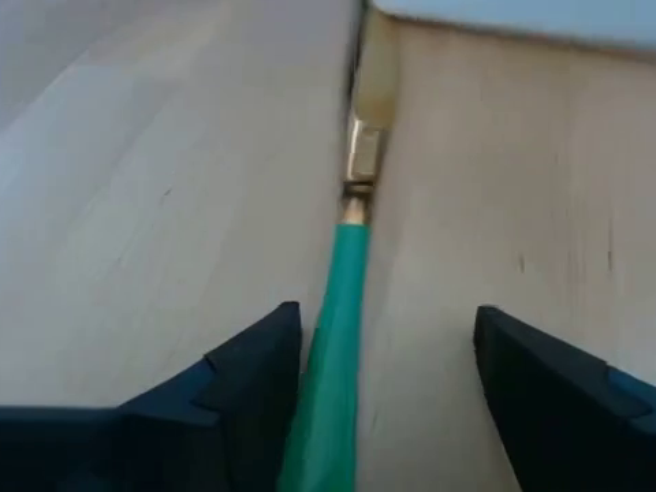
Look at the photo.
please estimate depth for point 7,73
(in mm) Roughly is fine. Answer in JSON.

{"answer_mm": 156}

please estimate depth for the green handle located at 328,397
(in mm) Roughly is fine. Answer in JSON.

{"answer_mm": 94}

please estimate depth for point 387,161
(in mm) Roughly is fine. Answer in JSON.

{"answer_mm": 131}

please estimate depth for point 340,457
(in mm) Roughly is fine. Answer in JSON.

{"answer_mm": 89}

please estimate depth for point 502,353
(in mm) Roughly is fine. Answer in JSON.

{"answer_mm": 86}

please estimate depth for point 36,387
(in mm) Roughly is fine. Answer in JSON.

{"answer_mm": 98}

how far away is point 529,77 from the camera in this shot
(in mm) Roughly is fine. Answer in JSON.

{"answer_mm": 149}

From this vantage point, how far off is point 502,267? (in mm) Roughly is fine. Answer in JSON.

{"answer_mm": 112}

